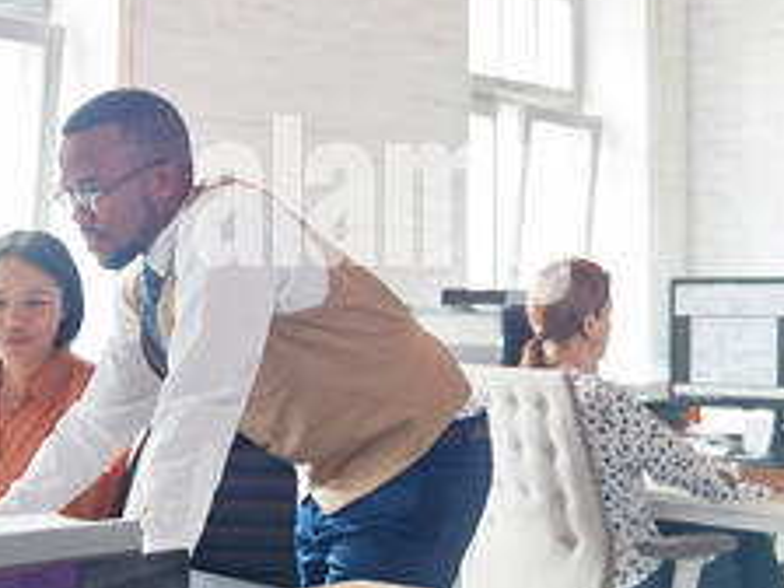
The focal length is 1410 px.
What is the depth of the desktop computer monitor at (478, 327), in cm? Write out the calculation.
Edges: (419, 319), (529, 326)
Real size ≈ 32.0 cm
Apparent size = √((529 − 419)² + (326 − 319)²) = 110 px
Distance from the camera = focal length × real size / apparent size = 1410 × 32.0 / 110 = 410.2 cm
